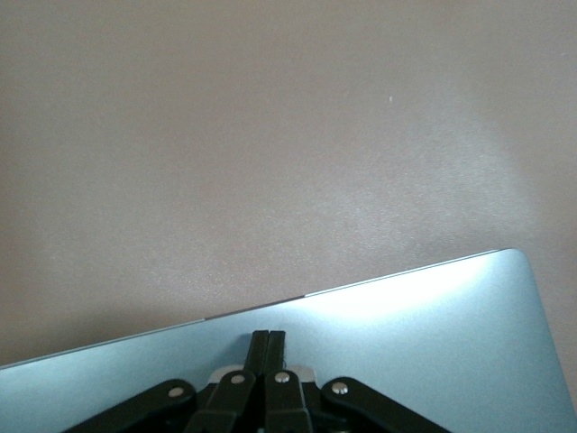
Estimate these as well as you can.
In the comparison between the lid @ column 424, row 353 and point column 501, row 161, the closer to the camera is the lid @ column 424, row 353.
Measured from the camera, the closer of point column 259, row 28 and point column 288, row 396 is point column 288, row 396.
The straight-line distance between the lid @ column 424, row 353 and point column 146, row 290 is 15.5 centimeters.
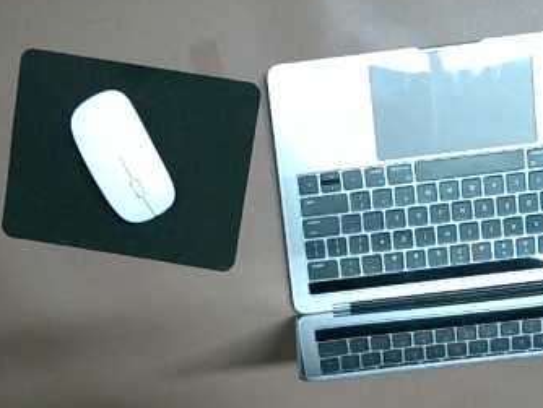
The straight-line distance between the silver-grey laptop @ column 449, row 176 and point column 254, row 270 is 18.4 centimeters.
